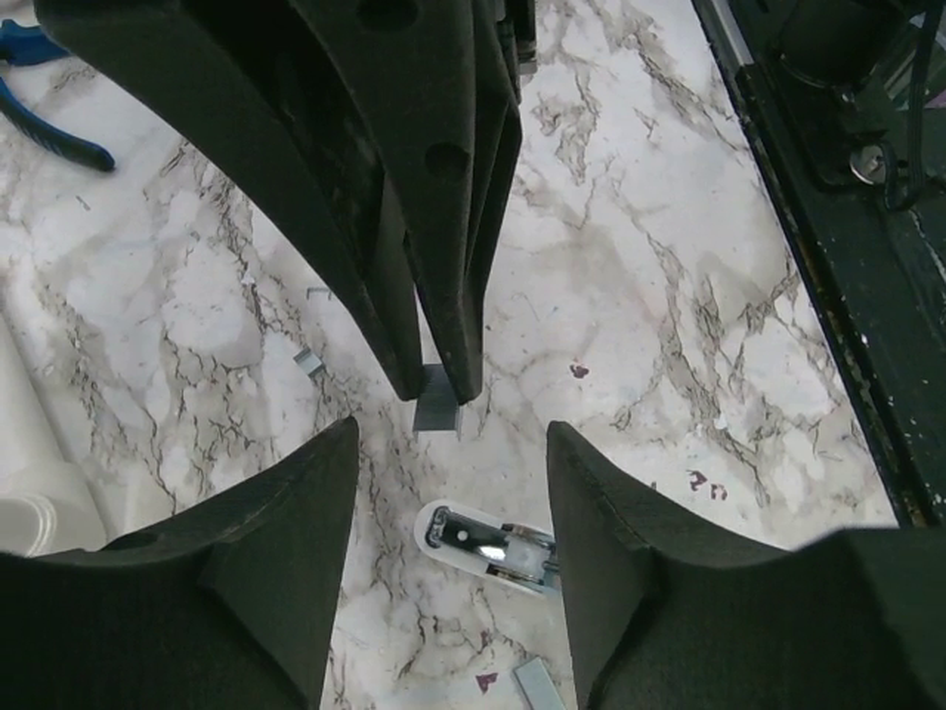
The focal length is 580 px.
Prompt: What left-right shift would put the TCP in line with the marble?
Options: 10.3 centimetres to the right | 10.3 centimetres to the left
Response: 10.3 centimetres to the right

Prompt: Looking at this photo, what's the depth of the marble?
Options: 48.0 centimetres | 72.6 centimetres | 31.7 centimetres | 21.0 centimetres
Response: 31.7 centimetres

